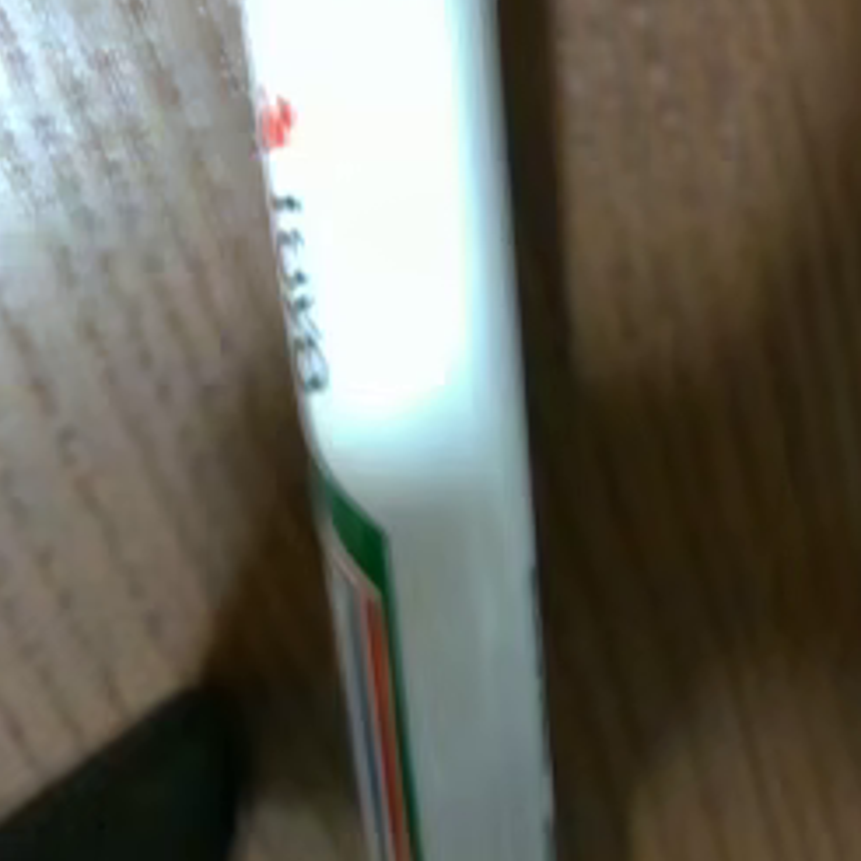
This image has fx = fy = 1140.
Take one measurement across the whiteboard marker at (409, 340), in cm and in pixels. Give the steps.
Physical size ≈ 1.4 cm
Endpoints: (293, 353), (516, 329)
Apparent size = √((516 − 293)² + (353 − 329)²) = 224 px
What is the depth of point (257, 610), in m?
0.09
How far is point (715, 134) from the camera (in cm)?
8.5
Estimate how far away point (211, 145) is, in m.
0.08
